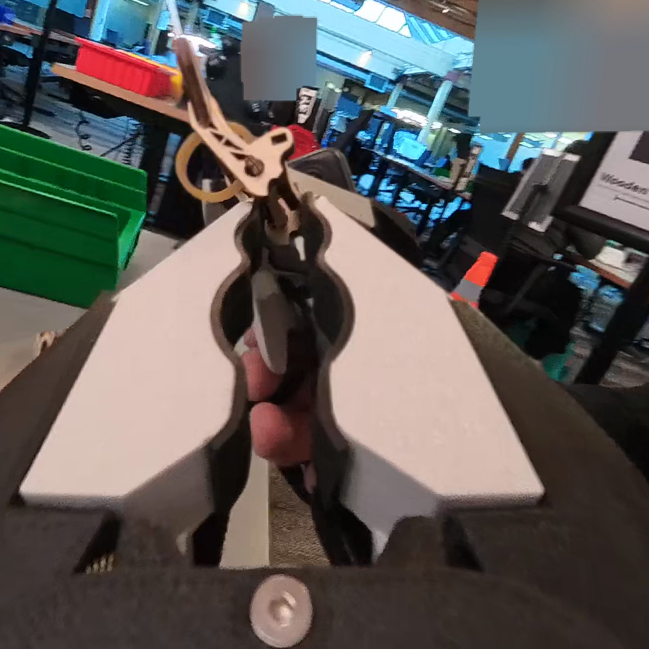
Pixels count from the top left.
From where this photo was taken, how far away is the surface at 333,448?
Answer:
The surface at 333,448 appears at a camera distance of 7.4 cm.
distance the surface at 491,238 and the surface at 72,480
Answer:
The straight-line distance between the surface at 491,238 and the surface at 72,480 is 271.7 cm.
Is the surface at 627,200 out past 47 cm from the camera?
Answer:
Yes
